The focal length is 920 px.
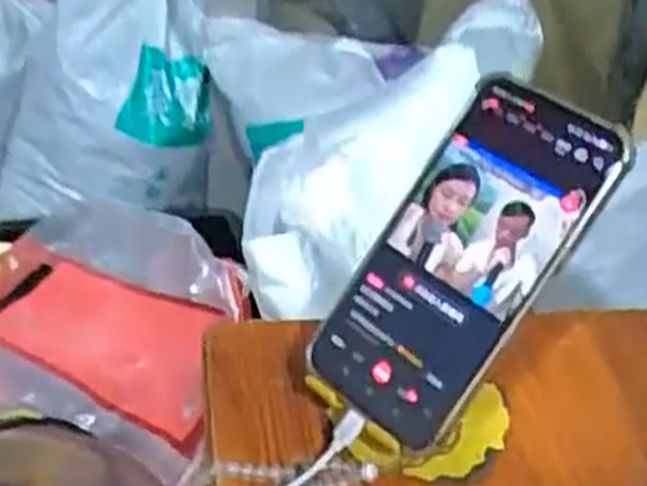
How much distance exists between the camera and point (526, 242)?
0.413m

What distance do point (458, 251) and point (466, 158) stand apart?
45 mm

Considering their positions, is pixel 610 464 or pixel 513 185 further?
pixel 610 464

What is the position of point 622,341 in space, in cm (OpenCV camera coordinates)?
(17.3, 5.7, 54.3)

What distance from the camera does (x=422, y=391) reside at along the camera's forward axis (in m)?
0.418

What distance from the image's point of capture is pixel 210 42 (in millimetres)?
1127

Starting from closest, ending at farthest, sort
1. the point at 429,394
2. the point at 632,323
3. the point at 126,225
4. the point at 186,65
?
1. the point at 429,394
2. the point at 632,323
3. the point at 126,225
4. the point at 186,65

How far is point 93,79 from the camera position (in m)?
1.151

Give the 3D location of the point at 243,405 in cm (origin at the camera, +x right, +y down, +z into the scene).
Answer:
(-4.1, 8.3, 47.0)

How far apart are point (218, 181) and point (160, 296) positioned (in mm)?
240

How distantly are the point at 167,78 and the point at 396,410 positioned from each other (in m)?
0.793

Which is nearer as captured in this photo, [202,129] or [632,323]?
[632,323]

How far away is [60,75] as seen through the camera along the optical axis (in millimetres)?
1136

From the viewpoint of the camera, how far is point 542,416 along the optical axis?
1.583 feet

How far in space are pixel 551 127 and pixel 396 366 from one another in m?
0.129

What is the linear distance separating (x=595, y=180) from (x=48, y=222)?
81.5 centimetres

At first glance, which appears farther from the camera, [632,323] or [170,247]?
[170,247]

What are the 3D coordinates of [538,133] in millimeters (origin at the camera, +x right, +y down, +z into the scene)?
(97, -50, 423)

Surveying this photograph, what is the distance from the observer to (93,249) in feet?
3.400

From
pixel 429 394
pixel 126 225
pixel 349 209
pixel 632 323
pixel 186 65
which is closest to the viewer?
pixel 429 394

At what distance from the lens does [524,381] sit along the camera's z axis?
19.60 inches

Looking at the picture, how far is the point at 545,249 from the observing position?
1.343 feet

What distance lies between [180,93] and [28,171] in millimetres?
252
